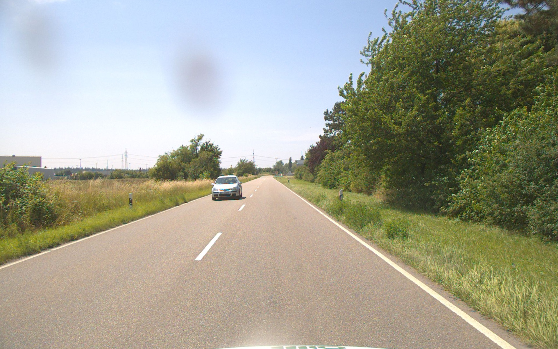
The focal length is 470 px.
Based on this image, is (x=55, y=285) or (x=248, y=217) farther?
(x=248, y=217)

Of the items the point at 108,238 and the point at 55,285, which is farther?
the point at 108,238

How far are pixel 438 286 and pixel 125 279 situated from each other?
4.56m

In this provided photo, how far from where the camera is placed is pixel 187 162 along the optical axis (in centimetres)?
6724

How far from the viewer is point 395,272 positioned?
24.6 ft

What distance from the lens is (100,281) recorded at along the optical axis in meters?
6.99

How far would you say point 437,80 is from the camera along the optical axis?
881 inches

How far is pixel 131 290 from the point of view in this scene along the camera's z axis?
637 centimetres

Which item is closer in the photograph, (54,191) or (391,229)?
(391,229)

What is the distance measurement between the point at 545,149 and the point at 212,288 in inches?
360

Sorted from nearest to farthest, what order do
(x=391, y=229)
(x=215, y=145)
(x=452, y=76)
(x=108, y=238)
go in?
(x=391, y=229)
(x=108, y=238)
(x=452, y=76)
(x=215, y=145)

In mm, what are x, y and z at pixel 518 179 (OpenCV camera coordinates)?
(6489, 193, 12941)

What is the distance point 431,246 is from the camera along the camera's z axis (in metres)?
8.82

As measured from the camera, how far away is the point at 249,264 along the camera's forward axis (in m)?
8.15

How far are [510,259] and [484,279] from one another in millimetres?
2316

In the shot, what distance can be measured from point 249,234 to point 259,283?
5583 millimetres

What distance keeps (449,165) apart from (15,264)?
17.1 meters

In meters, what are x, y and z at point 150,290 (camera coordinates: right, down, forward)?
(-1.74, 1.49, 6.18)

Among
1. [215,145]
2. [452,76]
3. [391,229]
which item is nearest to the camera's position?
[391,229]

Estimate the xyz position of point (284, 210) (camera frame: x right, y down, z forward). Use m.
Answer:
(0.06, 1.61, 20.21)

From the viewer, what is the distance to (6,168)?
15.7 m

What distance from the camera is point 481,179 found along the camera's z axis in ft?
50.0

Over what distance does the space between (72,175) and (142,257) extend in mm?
10641
